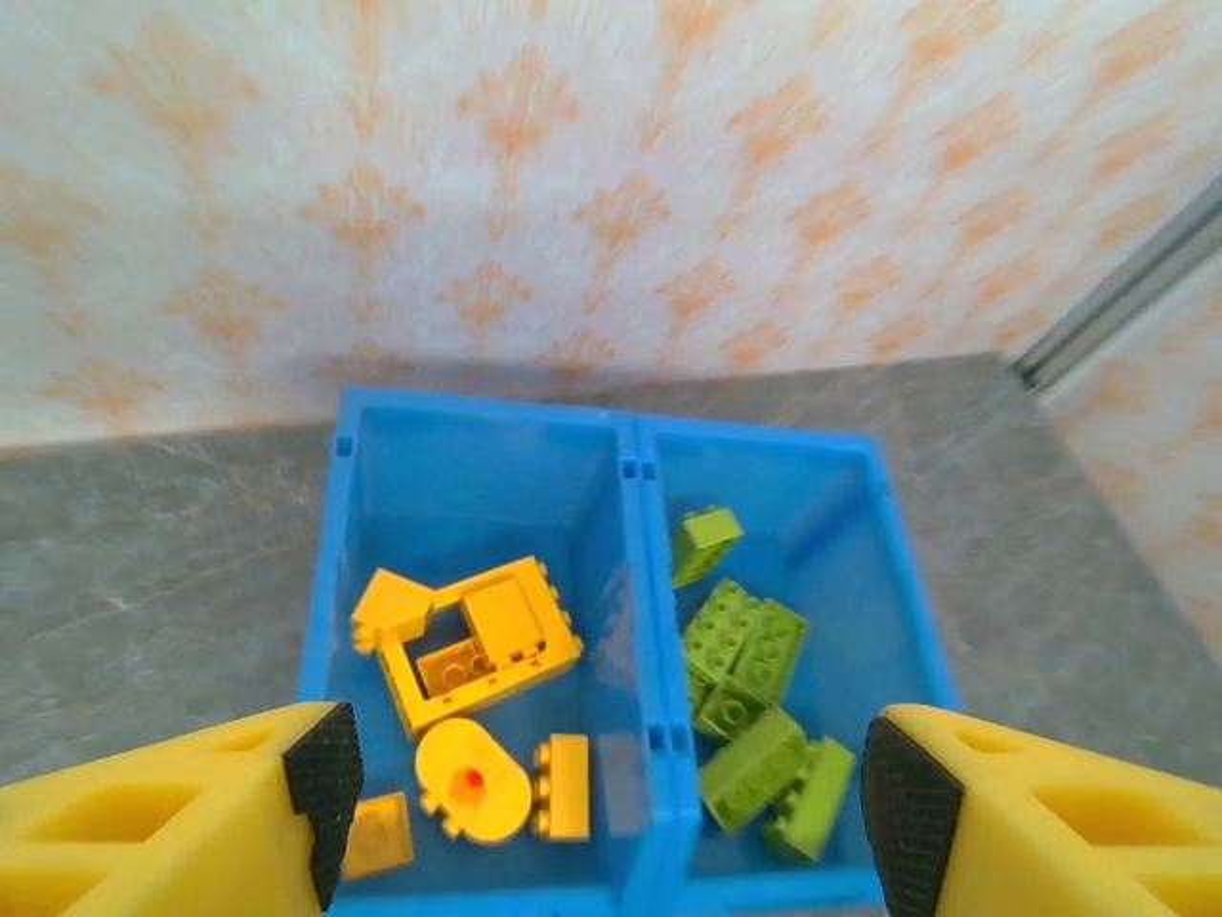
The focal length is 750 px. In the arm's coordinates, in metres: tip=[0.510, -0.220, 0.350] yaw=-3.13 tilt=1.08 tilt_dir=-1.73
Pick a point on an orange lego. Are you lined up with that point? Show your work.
Orange lego: pixel (379, 835)
Where the gripper would land, going straight down: (412, 912)
Error right in the picture ≈ -0.021 m
Error up in the picture ≈ 0.030 m
Picture right, in the arm's axes = (cos(yaw), sin(yaw)) = (cos(-3.13), sin(-3.13)) = (-1.000, -0.012)
Picture up, in the arm's axes = (-sin(yaw), cos(yaw)) = (0.012, -1.000)
Move = error right · picture right + error up · picture up = -0.021 · (-1.000, -0.012) + 0.030 · (0.012, -1.000) = (0.021, -0.030) m
New position = tip + move = (0.510, -0.220) + (0.021, -0.030) = (0.531, -0.250) m
Length of the move = √(0.021² + (-0.030)²) = 0.037 m
Lined up (within 0.02 m)? 0.037 ≥ 0.02, so no
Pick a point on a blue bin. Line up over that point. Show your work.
Blue bin: pixel (447, 488)
Where the gripper would land, going straight down: (412, 912)
Error right in the picture ≈ -0.013 m, after correcting for the viewing angle (in raw pixels, the point is right of the landing spot)
Error up in the picture ≈ 0.209 m
Picture right, in the arm's axes = (cos(yaw), sin(yaw)) = (cos(-3.13), sin(-3.13)) = (-1.000, -0.012)
Picture up, in the arm's axes = (-sin(yaw), cos(yaw)) = (0.012, -1.000)
Move = error right · picture right + error up · picture up = -0.013 · (-1.000, -0.012) + 0.209 · (0.012, -1.000) = (0.016, -0.209) m
New position = tip + move = (0.510, -0.220) + (0.016, -0.209) = (0.526, -0.429) m
Length of the move = √(0.016² + (-0.209)²) = 0.210 m
Lined up before the move (within 0.02 m)? 0.210 ≥ 0.02, so no
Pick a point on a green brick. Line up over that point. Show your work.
Green brick: pixel (795, 835)
Where the gripper would land, going straight down: (412, 912)
Error right in the picture ≈ 0.186 m
Error up in the picture ≈ 0.036 m
Picture right, in the arm's axes = (cos(yaw), sin(yaw)) = (cos(-3.13), sin(-3.13)) = (-1.000, -0.012)
Picture up, in the arm's axes = (-sin(yaw), cos(yaw)) = (0.012, -1.000)
Move = error right · picture right + error up · picture up = 0.186 · (-1.000, -0.012) + 0.036 · (0.012, -1.000) = (-0.186, -0.038) m
New position = tip + move = (0.510, -0.220) + (-0.186, -0.038) = (0.324, -0.258) m
Length of the move = √((-0.186)² + (-0.038)²) = 0.190 m
Lined up before the move (within 0.02 m)? 0.190 ≥ 0.02, so no
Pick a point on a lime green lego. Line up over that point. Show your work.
Lime green lego: pixel (701, 539)
Where the gripper would land, going straight down: (412, 912)
Error right in the picture ≈ 0.132 m
Error up in the picture ≈ 0.183 m
Picture right, in the arm's axes = (cos(yaw), sin(yaw)) = (cos(-3.13), sin(-3.13)) = (-1.000, -0.012)
Picture up, in the arm's axes = (-sin(yaw), cos(yaw)) = (0.012, -1.000)
Move = error right · picture right + error up · picture up = 0.132 · (-1.000, -0.012) + 0.183 · (0.012, -1.000) = (-0.130, -0.185) m
New position = tip + move = (0.510, -0.220) + (-0.130, -0.185) = (0.380, -0.405) m
Length of the move = √((-0.130)² + (-0.185)²) = 0.226 m
Lined up before the move (within 0.02 m)? 0.226 ≥ 0.02, so no
